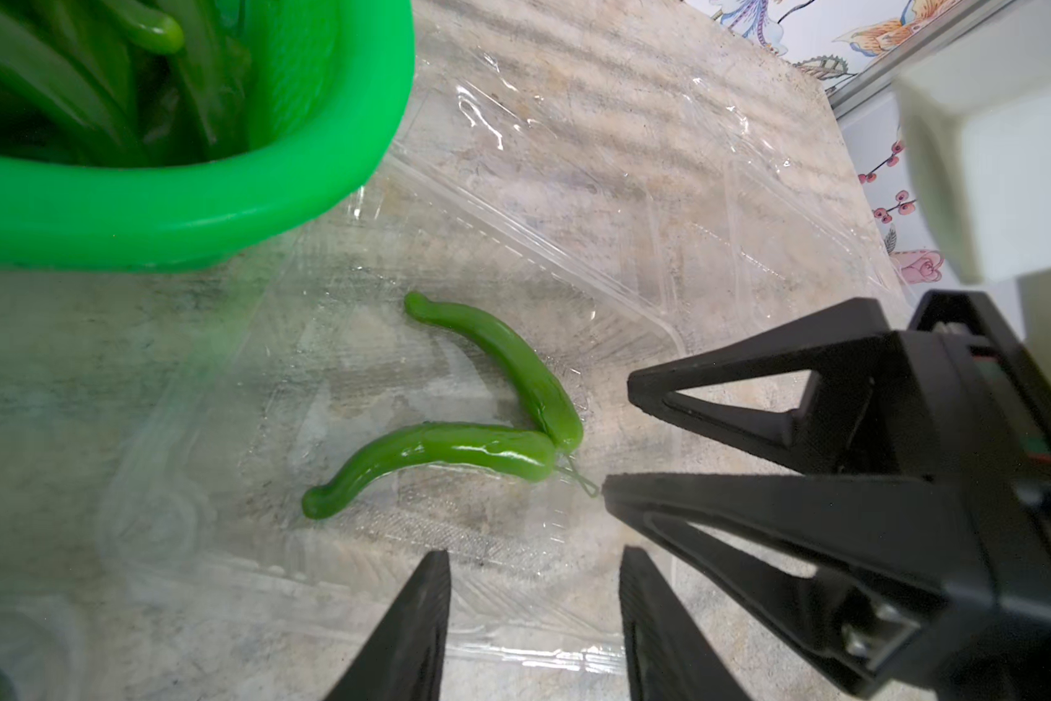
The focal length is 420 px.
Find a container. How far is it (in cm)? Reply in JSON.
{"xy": [331, 370], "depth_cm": 16.9}
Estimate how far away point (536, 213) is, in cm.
24.9
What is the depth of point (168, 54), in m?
0.124
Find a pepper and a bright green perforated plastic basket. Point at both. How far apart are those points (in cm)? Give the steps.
Pepper: pixel (492, 447), depth ≈ 15.3 cm
Bright green perforated plastic basket: pixel (100, 235), depth ≈ 6.8 cm
Offset across the image ≈ 7.6 cm
Depth offset = 15.3 - 6.8 = 8.5 cm
Distance = √(offset across the image² + depth offset²) = √(7.6² + 8.5²) = 11.4 cm
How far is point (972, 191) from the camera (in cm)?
6.0
